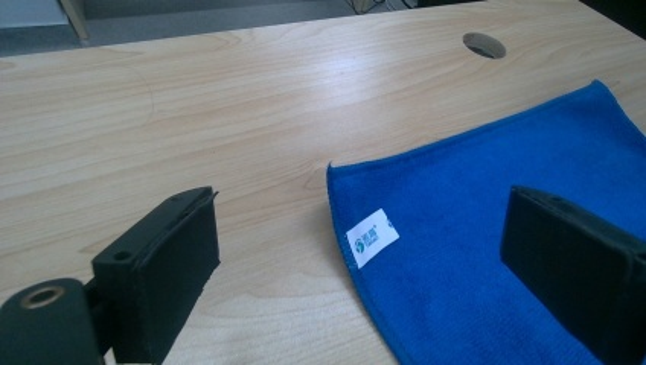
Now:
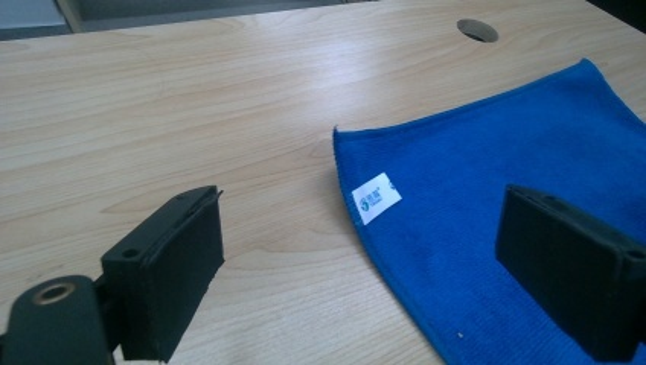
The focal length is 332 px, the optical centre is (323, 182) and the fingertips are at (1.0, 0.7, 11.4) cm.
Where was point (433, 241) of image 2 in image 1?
[432, 285]
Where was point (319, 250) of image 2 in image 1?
[309, 295]
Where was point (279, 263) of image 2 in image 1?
[266, 310]
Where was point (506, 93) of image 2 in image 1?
[513, 116]
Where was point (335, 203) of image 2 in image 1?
[328, 241]
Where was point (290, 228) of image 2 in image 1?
[280, 270]
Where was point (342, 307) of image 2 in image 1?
[331, 361]
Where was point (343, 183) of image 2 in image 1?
[337, 223]
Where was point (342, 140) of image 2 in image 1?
[337, 177]
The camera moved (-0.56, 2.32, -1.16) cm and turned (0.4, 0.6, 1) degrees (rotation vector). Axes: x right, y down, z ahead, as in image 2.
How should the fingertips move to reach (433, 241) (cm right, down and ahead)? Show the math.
Same point in image 1: (432, 285)
Lens distortion: small
Corrected for the turn = (432, 285) rotated by (-0.4, -0.6, -1) degrees = (430, 285)
Disparity in y = 285 - 241 = 44 px
Pixels from centre = 285 - 182 = 103 px
Depth = (focal length * move down - pixels from centre * move ahead) / disparity = (332 * 2.32 - 103 * (-1.16)) / 44 = (770.24 - (-119.48)) / 44 = 889.72 / 44 = 20.2 cm
Right of the camera = (x - centre x) * depth / focal length = (433 - 323) * 20.2 / 332 = 6.7 cm
Down from the camera = (y - centre y) * depth / focal length = (241 - 182) * 20.2 / 332 = 3.6 cm
From the fingertips = (right, down, depth) - fingertips = (6.7, 3.6, 20.2) - (1.0, 0.7, 11.4) = (5.7, 2.9, 8.8) cm
Between the fingers? no
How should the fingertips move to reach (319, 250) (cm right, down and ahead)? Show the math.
Same point in image 1: (309, 295)
Lens distortion: small
Corrected for the turn = (309, 295) rotated by (-0.4, -0.6, -1) degrees = (307, 298)
Disparity in y = 298 - 250 = 48 px
Pixels from centre = 298 - 182 = 116 px
Depth = (focal length * move down - pixels from centre * move ahead) / disparity = (332 * 2.32 - 116 * (-1.16)) / 48 = (770.24 - (-134.56)) / 48 = 904.8 / 48 = 18.8 cm
Right of the camera = (x - centre x) * depth / focal length = (319 - 323) * 18.8 / 332 = -0.2 cm
Down from the camera = (y - centre y) * depth / focal length = (250 - 182) * 18.8 / 332 = 3.9 cm
From the fingertips = (right, down, depth) - fingertips = (-0.2, 3.9, 18.8) - (1.0, 0.7, 11.4) = (-1.2, 3.2, 7.4) cm
Between the fingers? no
